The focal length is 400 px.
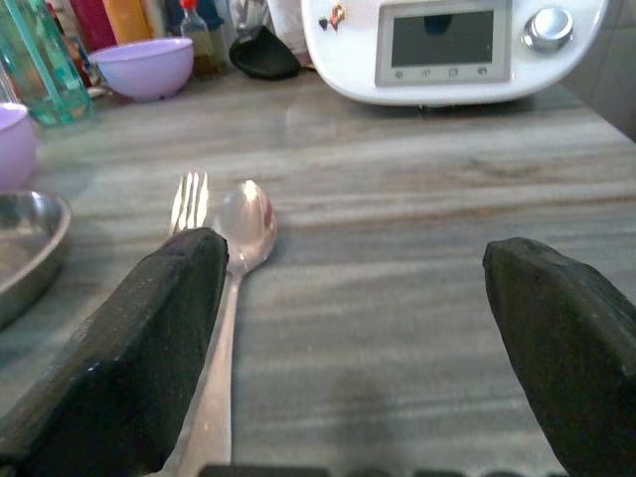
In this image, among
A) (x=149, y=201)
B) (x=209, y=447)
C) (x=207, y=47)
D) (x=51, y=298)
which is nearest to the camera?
(x=209, y=447)

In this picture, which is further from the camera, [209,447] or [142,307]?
[209,447]

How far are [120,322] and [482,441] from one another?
0.353 ft

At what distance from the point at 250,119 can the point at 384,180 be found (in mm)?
195

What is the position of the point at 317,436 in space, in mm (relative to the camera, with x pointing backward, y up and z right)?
(-125, -63, 0)

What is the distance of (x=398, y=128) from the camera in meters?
0.330

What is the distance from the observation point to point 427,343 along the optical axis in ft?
0.490

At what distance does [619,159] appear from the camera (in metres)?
0.248

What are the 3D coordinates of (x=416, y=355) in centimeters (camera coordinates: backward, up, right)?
(-14.5, -4.4, 3.6)

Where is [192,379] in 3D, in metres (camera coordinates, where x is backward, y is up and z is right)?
(-0.078, -0.028, -0.024)

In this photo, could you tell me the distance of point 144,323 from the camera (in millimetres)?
61

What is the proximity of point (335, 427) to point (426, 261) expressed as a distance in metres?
0.090

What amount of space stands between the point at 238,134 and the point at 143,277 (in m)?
0.319

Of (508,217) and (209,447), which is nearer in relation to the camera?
(209,447)

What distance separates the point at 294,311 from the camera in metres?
0.172

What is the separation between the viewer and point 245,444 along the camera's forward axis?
0.126 m

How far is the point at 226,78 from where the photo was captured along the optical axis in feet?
1.844

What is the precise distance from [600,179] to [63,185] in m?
0.377

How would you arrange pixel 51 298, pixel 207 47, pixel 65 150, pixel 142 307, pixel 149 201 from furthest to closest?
pixel 207 47 > pixel 65 150 > pixel 149 201 > pixel 51 298 > pixel 142 307

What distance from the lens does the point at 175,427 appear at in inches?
2.84

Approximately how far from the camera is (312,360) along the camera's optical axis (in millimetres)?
150

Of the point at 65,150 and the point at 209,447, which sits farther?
the point at 65,150

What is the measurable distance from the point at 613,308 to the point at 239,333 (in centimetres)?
13.2
